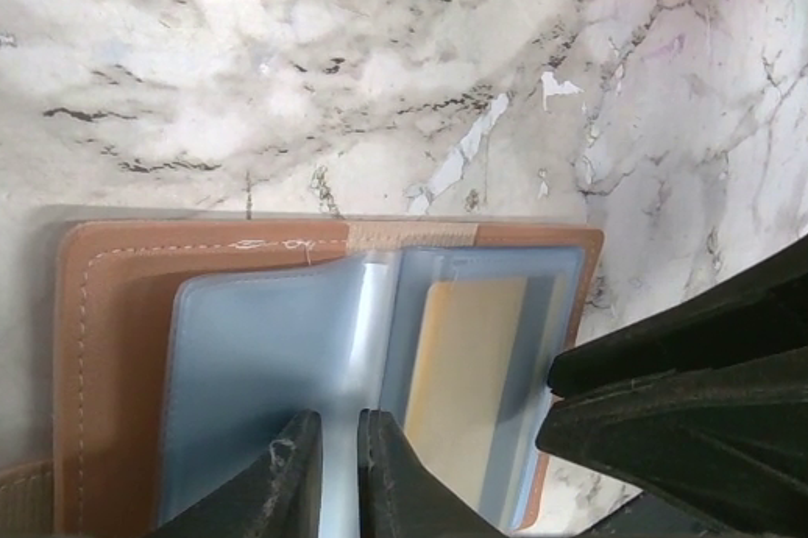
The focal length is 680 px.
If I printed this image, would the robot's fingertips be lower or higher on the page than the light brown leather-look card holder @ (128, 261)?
Lower.

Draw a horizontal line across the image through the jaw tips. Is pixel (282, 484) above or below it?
Below.

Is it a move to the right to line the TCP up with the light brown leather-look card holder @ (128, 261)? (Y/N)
N.

